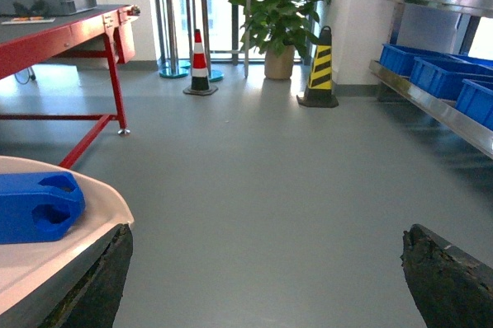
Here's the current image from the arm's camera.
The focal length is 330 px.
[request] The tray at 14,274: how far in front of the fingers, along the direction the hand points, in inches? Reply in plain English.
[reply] 3.3 in more.
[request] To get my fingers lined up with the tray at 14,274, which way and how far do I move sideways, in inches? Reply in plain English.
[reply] About 6.6 in left.
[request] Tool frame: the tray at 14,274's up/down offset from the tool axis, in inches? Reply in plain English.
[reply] It's 4.6 in down.
